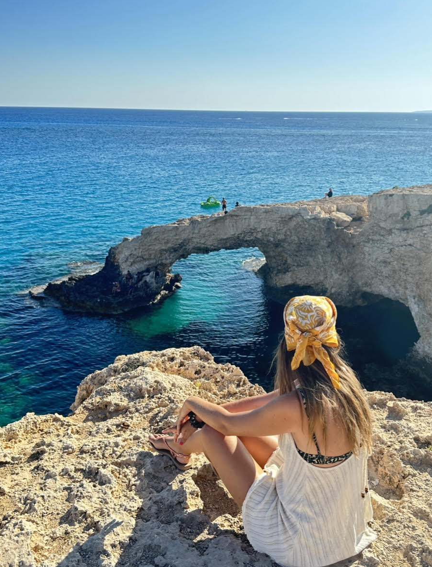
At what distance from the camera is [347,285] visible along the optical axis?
23832 mm

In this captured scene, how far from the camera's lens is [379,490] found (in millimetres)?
5523

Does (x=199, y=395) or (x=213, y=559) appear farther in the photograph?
(x=199, y=395)

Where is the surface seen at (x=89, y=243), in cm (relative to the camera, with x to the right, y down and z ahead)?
(-1013, -326, 3737)

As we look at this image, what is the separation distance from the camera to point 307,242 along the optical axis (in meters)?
24.1

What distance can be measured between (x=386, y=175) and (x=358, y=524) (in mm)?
67884

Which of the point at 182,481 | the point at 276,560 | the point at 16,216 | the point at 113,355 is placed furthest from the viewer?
the point at 16,216

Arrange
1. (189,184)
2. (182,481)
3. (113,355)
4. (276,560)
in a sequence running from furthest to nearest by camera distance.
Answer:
(189,184) > (113,355) > (182,481) > (276,560)

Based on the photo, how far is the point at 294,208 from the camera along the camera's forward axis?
23.4 m

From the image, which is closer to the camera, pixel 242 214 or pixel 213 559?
pixel 213 559

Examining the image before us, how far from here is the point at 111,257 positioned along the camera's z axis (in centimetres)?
2678

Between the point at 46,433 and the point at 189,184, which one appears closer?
the point at 46,433

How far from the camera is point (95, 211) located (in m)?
47.7

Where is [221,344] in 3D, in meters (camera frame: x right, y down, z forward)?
(0.29, 2.94, 22.31)

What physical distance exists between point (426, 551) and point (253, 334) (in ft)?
61.6

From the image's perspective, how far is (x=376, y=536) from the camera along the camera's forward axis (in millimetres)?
4419

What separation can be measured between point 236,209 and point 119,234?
1831 centimetres

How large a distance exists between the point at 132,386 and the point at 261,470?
12.4 feet

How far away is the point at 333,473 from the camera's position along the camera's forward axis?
3.88m

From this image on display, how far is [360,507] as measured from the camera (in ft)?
13.7

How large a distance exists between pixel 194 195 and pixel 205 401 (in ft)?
167

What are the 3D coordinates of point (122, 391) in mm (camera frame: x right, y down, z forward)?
(-1607, 1840, 8027)

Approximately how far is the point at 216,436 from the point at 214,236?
20.2 meters
